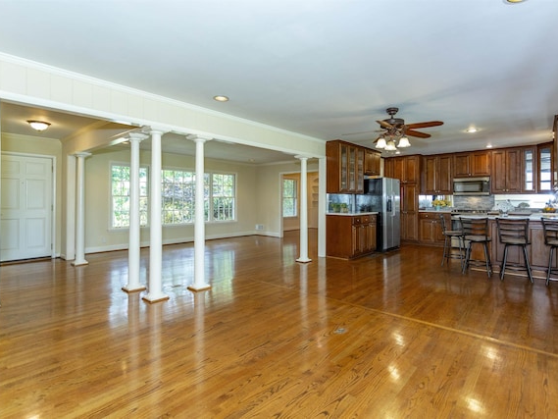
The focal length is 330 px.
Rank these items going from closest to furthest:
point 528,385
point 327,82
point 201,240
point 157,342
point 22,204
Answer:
point 528,385 < point 157,342 < point 327,82 < point 201,240 < point 22,204

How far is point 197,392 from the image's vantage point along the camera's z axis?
2.12 meters

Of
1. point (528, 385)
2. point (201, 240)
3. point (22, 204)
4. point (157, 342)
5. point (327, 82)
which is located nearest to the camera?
point (528, 385)

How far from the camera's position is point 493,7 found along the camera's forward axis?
208 centimetres

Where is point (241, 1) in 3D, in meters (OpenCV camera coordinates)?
(-0.24, -1.32, 2.08)

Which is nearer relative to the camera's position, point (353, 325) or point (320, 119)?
point (353, 325)

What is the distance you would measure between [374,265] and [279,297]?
8.60 feet

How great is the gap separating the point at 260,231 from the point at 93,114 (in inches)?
311

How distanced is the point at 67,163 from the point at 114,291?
3.51 meters

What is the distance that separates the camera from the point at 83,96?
131 inches

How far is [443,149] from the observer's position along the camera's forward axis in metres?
7.77

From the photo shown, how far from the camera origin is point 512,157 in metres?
7.39

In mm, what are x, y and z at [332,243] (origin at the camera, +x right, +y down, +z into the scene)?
(1133, 720, 6808)

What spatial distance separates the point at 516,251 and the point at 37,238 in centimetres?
895

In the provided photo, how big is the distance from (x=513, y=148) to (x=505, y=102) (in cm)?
409

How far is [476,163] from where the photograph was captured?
7.83 metres

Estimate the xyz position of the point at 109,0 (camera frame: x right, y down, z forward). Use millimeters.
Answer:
(-1072, -1321, 2088)

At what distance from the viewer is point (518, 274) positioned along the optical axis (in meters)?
5.14

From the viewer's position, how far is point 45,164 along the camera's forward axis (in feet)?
22.5

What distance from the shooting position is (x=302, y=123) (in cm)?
523

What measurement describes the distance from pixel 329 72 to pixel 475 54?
1262 mm

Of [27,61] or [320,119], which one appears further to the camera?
[320,119]

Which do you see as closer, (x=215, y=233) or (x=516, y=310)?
(x=516, y=310)
